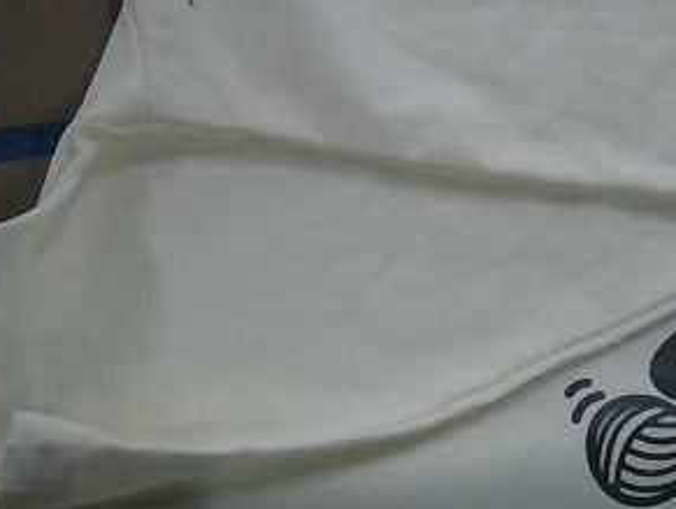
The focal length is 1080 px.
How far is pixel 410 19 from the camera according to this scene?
12.89 inches

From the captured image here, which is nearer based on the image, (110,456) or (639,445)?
(110,456)

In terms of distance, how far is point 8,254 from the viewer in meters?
0.302

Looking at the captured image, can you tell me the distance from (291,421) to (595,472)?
0.085 meters

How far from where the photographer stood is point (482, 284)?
1.013ft

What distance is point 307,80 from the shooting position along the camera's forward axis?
0.321 m

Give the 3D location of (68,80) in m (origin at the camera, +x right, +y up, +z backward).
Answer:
(-0.078, 0.051, -0.317)

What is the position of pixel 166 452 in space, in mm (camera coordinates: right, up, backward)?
(-45, -52, -283)

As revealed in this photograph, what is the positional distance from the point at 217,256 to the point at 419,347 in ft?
0.205

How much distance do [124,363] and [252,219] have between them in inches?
2.13

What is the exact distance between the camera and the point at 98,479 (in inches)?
11.02

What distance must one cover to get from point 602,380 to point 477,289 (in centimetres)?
4.3

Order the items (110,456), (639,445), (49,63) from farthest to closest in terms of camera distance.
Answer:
(49,63)
(639,445)
(110,456)

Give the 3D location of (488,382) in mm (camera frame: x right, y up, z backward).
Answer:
(42, -36, -301)

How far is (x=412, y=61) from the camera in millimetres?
324

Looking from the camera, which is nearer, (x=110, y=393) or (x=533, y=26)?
(x=110, y=393)

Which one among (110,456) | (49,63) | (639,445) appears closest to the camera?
(110,456)

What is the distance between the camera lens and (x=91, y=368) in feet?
0.970

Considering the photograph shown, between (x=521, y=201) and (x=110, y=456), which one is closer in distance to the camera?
(x=110, y=456)

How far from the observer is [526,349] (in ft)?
0.999

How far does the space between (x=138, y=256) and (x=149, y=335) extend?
0.023 meters

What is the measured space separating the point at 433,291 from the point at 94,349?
96 mm

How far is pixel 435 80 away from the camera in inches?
12.71
